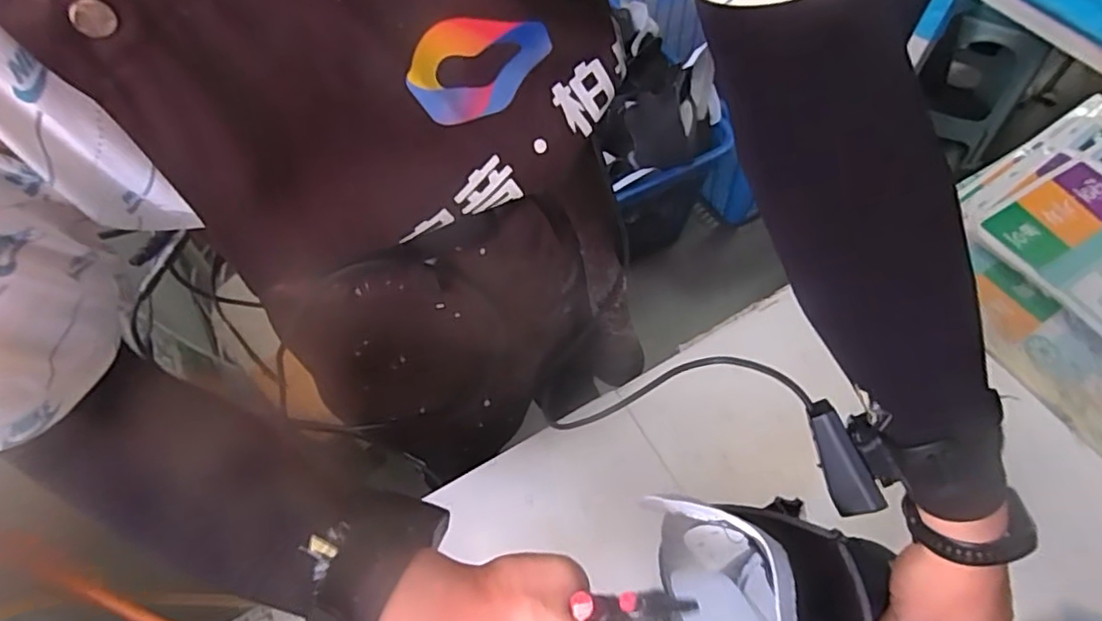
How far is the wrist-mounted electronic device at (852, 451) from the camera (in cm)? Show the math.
Endpoints: (824, 399), (866, 514)
Actual size: about 7.8 cm
Size in the image = sqrt((866 - 824)^2 + (514 - 399)^2) = 122 px
Focal length: about 620 px
Depth = focal length * actual size / size in the image = 620 * 7.8 / 122 = 39.6 cm
